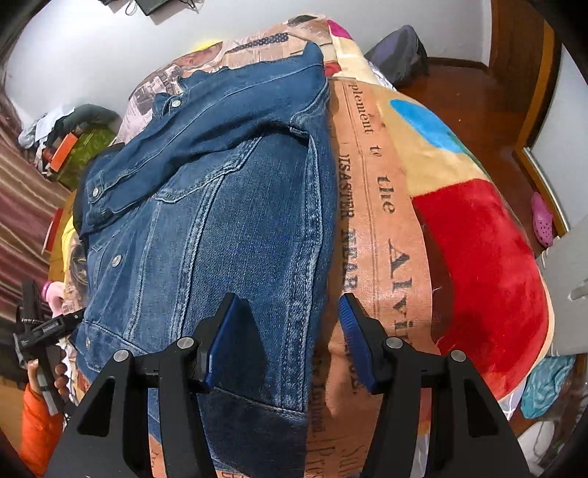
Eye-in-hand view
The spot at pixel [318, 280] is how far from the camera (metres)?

about 0.110 metres

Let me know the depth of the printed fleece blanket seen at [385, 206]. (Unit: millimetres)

about 143 millimetres

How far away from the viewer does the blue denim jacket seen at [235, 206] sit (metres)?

about 0.136 metres

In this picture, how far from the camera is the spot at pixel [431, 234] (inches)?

about 4.9 inches

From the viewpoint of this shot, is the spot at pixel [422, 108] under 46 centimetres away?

yes

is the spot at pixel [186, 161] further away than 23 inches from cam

no

